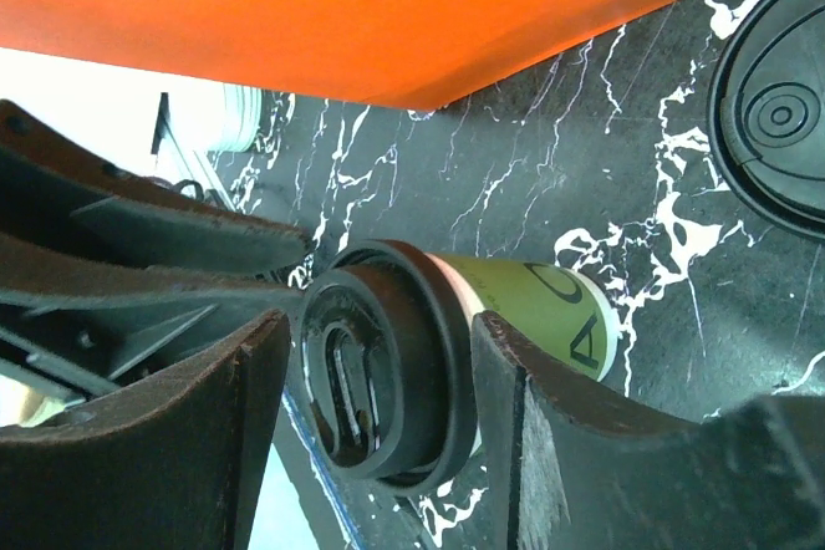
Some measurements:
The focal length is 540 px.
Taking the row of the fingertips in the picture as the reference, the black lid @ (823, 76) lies above it.
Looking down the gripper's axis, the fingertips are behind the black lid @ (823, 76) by 5.0 cm.
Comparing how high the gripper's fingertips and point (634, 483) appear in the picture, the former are higher.
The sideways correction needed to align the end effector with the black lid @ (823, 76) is 12.5 cm to the right.
